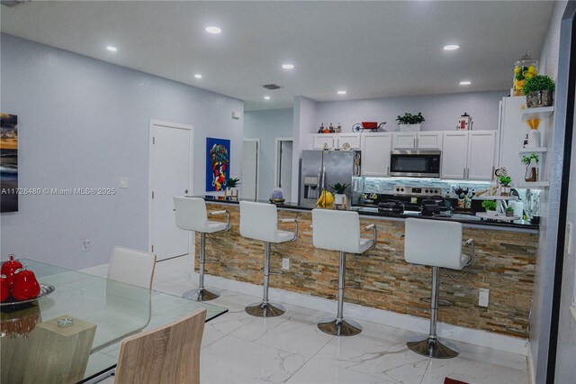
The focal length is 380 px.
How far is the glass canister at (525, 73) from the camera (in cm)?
293.4
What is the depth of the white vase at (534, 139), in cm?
261.5
